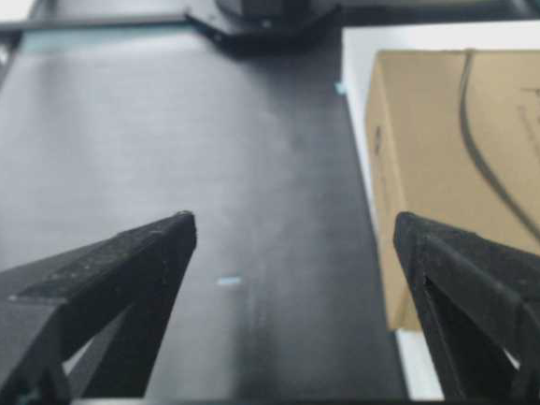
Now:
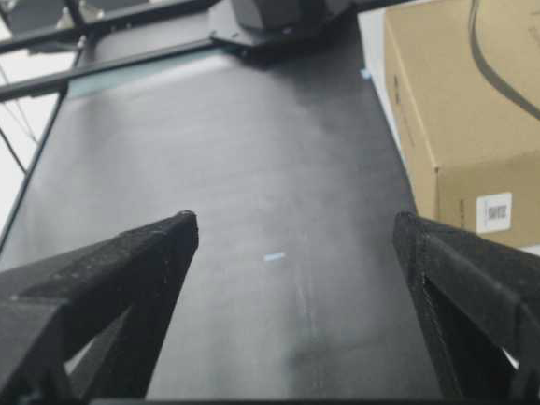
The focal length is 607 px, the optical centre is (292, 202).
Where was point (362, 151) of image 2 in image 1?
[328, 177]
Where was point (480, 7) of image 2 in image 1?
[473, 71]
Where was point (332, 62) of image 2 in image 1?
[308, 67]
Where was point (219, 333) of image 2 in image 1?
[164, 358]
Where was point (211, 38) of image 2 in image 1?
[186, 16]
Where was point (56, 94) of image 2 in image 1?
[6, 43]
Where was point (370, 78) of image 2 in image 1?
[345, 94]
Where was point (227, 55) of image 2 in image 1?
[199, 36]
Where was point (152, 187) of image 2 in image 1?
[107, 177]
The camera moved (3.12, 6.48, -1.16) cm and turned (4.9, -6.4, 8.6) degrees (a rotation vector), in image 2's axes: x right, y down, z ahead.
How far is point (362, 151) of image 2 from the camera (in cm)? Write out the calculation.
Match in image 1: (328, 177)
Lens distortion: small
With the camera's turn undone = (328, 177) rotated by (-4.9, 6.4, -8.6) degrees = (396, 219)
Shift in y = 219 − 151 = 68 px
Pixels from centre = 219 − 202 = 17 px
Depth = (focal length × move down − pixels from centre × move ahead) / shift = (607 × 6.48 − 17 × (-1.16)) / 68 = (3933.36 − (-19.72)) / 68 = 3953.08 / 68 = 58.1 cm
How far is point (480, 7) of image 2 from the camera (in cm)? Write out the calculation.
Match in image 1: (473, 71)
Lens distortion: small
With the camera's turn undone = (473, 71) rotated by (-4.9, 6.4, -8.6) degrees = (527, 89)
Shift in y = 89 − 7 = 82 px
Pixels from centre = 89 − 202 = -113 px
Depth = (focal length × move down − pixels from centre × move ahead) / shift = (607 × 6.48 − (-113) × (-1.16)) / 82 = (3933.36 − 131.08) / 82 = 3802.28 / 82 = 46.4 cm
